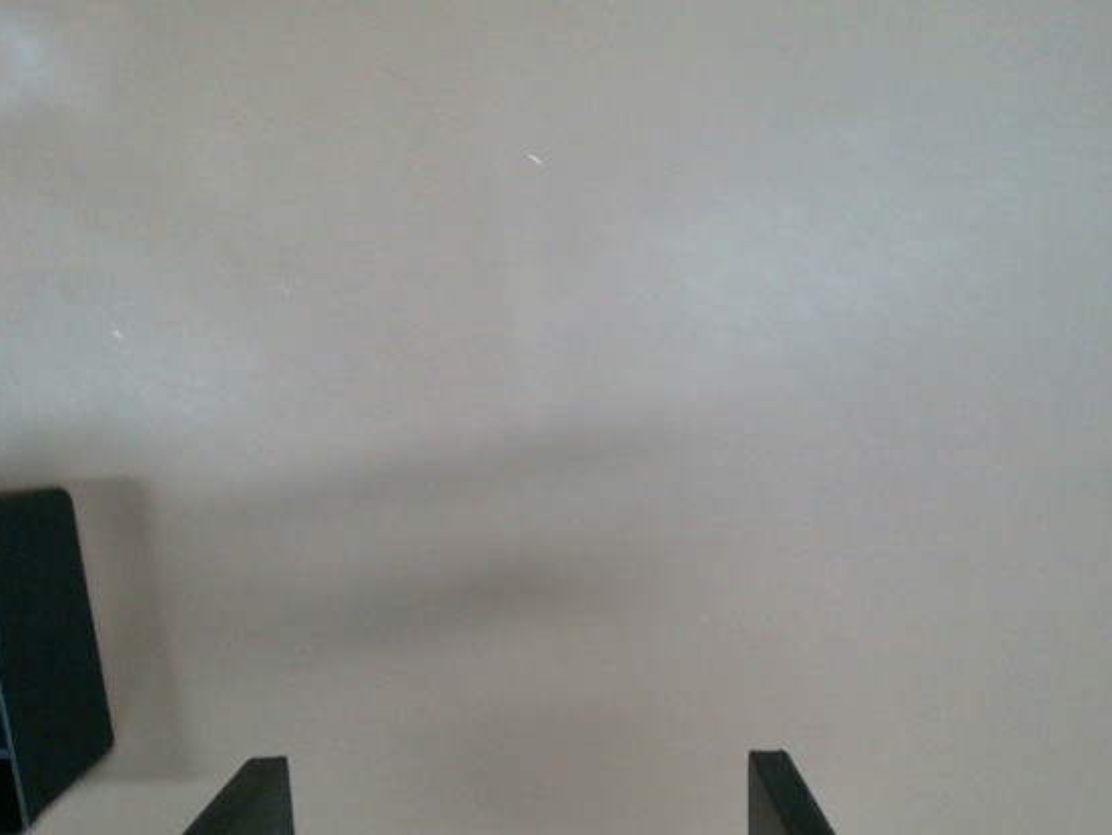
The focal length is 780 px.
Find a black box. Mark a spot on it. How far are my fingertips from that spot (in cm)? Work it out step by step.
Where the fingertips would meet: at (522, 767), depth ≈ 16.4 cm
Black box: at (17, 707), depth ≈ 52.1 cm
Ahead = object depth - fingertip depth = 52.1 - 16.4 = 35.7 cm
Right of the fingertips ≈ -36.6 cm
Down from the fingertips ≈ 9.1 cm
Total distance = sqrt(ahead^2 + right^2 + down^2) = sqrt(35.7^2 + (-36.6)^2 + 9.1^2) = 51.9 cm
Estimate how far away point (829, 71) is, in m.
0.48
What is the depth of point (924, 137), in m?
0.48
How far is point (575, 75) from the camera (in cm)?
50.1
